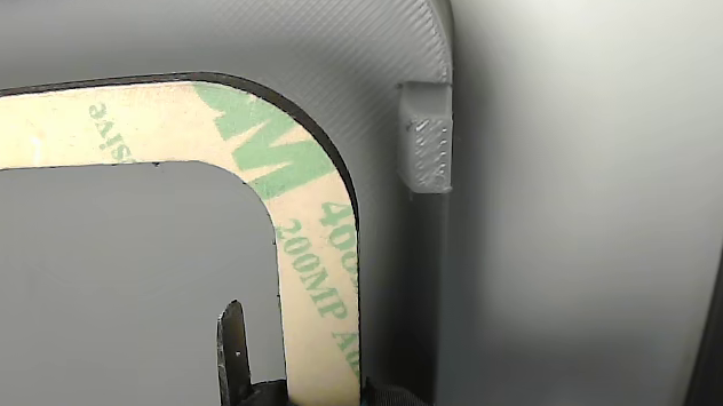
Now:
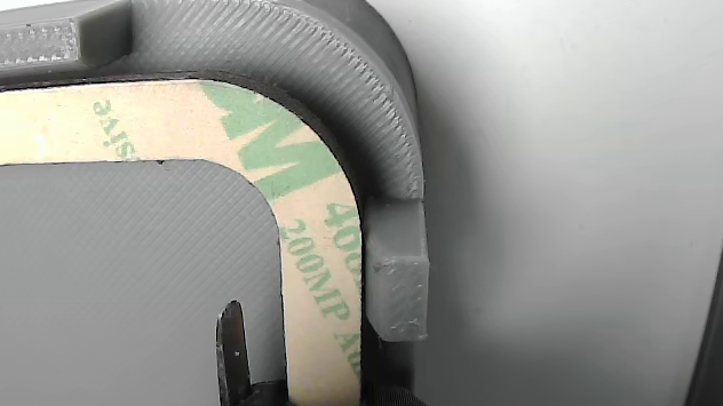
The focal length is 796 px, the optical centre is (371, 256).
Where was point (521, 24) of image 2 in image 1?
out of view
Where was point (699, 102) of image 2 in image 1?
[708, 31]
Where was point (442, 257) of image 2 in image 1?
[475, 164]
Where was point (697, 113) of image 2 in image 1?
[706, 41]
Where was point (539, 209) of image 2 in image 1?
[563, 122]
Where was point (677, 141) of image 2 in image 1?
[689, 65]
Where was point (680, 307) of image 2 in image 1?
[695, 222]
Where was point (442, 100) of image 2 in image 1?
[475, 20]
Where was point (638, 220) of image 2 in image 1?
[655, 136]
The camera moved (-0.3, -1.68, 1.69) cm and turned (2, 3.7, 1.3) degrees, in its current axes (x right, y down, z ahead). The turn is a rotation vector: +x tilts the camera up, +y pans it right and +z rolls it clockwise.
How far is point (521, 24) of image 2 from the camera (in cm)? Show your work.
Match in image 1: out of view, so can't triangulate
Estimated depth ≈ 15.7 cm
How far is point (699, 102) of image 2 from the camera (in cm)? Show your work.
Match in image 1: (708, 31)
Lens distortion: too large to triangulate
Estimated depth ≈ 16.2 cm
